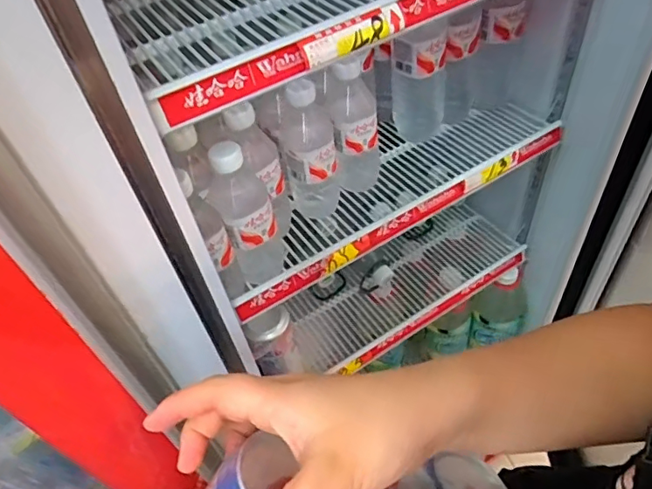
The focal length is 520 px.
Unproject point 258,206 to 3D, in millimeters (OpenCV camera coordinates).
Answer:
(-69, -38, 526)

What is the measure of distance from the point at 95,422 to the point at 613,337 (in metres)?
0.348

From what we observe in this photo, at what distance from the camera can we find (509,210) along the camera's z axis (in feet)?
3.021

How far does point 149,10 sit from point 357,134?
0.836ft

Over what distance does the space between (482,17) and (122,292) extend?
532 millimetres

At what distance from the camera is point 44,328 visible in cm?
29.7

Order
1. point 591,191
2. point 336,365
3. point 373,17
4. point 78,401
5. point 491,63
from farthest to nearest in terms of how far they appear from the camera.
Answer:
point 591,191 > point 336,365 > point 491,63 > point 373,17 > point 78,401

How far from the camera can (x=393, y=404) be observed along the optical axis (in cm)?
23.8

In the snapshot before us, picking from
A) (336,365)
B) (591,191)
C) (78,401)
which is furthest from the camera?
(591,191)

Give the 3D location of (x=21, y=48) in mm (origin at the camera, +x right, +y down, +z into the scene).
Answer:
(-155, -100, 264)

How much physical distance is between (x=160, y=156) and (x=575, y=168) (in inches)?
28.62

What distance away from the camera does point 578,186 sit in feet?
2.856

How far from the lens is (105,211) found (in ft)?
1.129

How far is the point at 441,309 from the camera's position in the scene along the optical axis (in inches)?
32.35

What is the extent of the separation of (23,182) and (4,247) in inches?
2.07

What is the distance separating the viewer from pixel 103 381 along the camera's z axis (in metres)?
0.352

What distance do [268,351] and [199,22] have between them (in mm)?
385

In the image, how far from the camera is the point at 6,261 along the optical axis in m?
0.261

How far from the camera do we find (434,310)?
820mm

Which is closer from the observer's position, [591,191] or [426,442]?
[426,442]

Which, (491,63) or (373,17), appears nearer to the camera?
(373,17)

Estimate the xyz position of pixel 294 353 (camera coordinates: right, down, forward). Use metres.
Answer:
(-0.043, 0.148, 0.704)

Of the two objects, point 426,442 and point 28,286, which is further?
point 28,286
